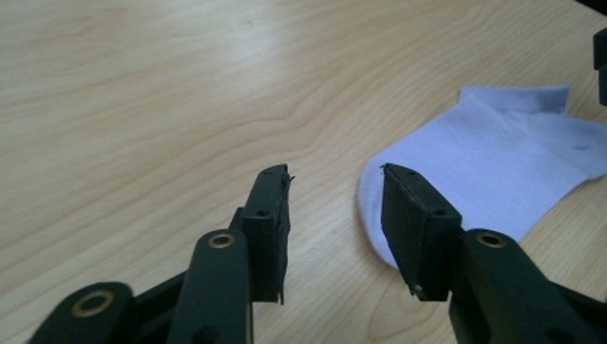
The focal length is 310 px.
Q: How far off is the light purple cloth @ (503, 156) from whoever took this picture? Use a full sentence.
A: Relative to the camera, the light purple cloth @ (503, 156) sits at a depth of 19.0 centimeters.
